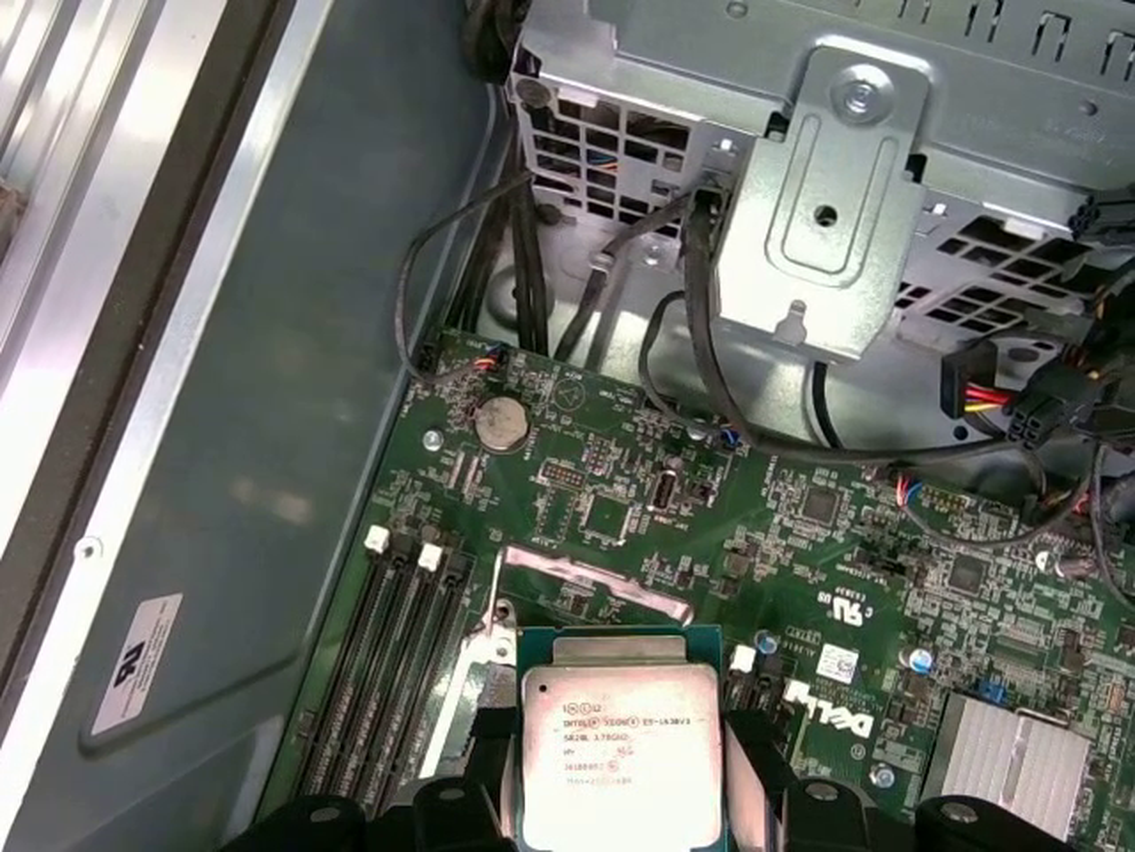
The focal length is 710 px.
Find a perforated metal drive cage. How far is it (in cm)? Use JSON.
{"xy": [836, 197], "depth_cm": 19.0}
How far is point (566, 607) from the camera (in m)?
0.261
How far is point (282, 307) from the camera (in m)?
0.166
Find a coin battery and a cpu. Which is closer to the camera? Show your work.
Coin battery: pixel (504, 419), depth ≈ 26.5 cm
Cpu: pixel (616, 744), depth ≈ 14.9 cm
Compare the depths: 14.9 < 26.5
Answer: cpu
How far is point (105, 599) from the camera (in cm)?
12.2
